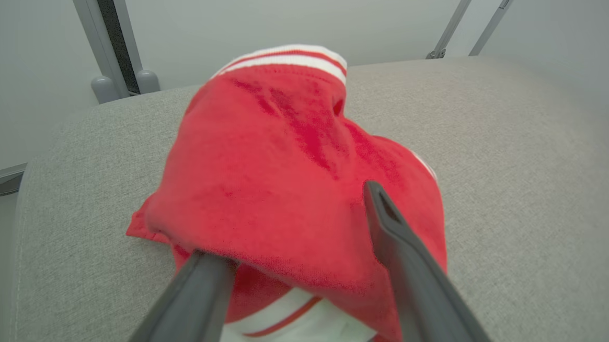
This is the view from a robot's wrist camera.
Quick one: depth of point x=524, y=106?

The depth is 44.1 cm.

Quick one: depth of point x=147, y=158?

The depth is 23.9 cm.

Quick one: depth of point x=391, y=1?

The depth is 73.8 cm.

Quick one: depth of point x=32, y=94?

The depth is 45.3 cm.

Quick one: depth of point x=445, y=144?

The depth is 31.1 cm.

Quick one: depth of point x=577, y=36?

The depth is 66.5 cm.

